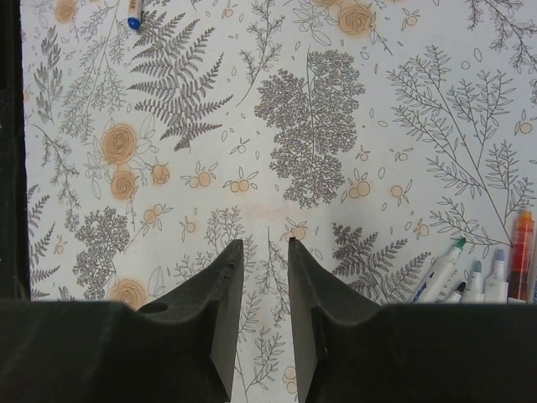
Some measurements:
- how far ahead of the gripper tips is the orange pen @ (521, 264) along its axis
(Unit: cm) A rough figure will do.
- about 3 centimeters
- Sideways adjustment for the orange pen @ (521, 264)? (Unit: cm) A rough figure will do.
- right: 17 centimeters
